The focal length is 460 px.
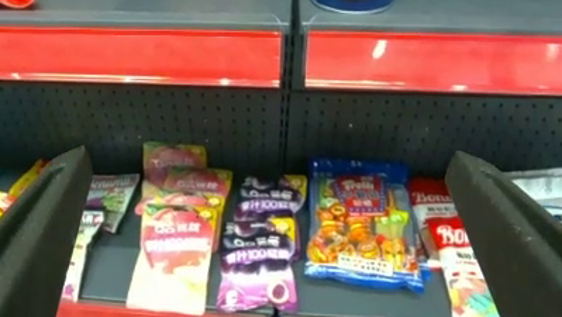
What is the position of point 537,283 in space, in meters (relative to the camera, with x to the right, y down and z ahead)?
(0.049, 0.024, 0.092)

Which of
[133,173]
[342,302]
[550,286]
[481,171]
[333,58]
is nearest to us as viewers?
[550,286]

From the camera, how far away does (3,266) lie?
0.262ft

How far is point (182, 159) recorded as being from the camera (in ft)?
2.568

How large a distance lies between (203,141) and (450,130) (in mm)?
399

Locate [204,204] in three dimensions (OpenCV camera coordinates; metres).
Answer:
(-0.117, 0.072, 0.700)

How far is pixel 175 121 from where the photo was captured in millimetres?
745

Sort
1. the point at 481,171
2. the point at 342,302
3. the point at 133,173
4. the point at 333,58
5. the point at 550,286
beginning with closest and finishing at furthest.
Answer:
1. the point at 550,286
2. the point at 481,171
3. the point at 333,58
4. the point at 342,302
5. the point at 133,173

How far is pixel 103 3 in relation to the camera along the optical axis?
35.1cm

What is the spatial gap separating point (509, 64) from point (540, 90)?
0.106 ft

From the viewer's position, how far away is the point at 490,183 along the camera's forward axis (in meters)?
0.115

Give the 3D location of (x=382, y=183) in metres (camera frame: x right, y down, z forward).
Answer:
(0.161, 0.042, 0.747)

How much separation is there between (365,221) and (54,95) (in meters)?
0.524

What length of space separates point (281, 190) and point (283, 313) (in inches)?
8.34

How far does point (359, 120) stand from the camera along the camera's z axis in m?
0.746

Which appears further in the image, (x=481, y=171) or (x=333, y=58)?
(x=333, y=58)

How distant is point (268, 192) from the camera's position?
2.439 feet

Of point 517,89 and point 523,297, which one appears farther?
point 517,89

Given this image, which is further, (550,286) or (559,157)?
(559,157)

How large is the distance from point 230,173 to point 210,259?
0.167 metres

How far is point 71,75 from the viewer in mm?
339

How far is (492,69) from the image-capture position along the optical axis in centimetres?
33.4

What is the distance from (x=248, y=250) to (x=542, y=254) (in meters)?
0.587
